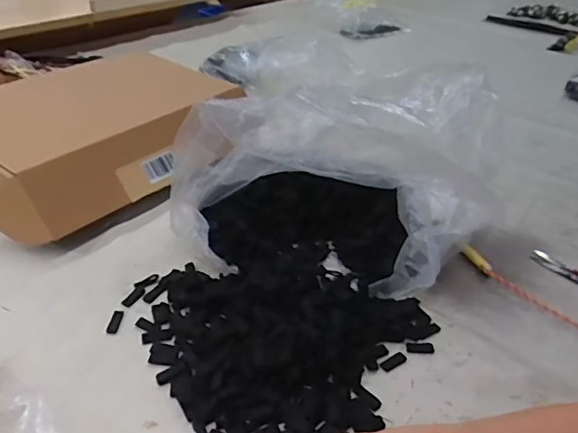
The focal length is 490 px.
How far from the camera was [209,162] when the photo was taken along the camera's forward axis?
1.857 feet

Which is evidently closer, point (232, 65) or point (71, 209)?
point (71, 209)

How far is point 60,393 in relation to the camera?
41.3 cm

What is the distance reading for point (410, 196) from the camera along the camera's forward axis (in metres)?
0.588

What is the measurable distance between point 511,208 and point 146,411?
1.856ft

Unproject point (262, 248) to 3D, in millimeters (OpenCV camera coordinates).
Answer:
(-30, 37, 560)

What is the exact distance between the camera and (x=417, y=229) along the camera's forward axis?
1.817 ft

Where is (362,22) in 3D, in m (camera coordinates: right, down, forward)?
(0.240, -0.629, 1.590)

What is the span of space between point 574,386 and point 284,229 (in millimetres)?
339

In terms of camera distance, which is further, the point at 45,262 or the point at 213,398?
the point at 45,262

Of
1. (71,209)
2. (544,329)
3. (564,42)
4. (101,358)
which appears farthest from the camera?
(564,42)

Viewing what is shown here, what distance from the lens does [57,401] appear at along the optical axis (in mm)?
406

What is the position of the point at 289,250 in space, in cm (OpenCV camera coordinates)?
(0.1, 4.0, 57.9)

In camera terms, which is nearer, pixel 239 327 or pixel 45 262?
pixel 239 327

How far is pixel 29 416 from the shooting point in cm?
38.3

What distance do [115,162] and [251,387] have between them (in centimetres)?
33.6

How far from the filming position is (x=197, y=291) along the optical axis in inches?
19.78

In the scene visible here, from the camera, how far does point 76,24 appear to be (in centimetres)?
116.7

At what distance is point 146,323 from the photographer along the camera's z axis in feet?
1.571

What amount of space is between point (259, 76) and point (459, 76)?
1.683ft

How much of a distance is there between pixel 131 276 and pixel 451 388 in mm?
344

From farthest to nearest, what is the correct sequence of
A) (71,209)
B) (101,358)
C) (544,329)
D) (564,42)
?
(564,42), (71,209), (544,329), (101,358)

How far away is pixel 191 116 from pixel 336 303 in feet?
0.808
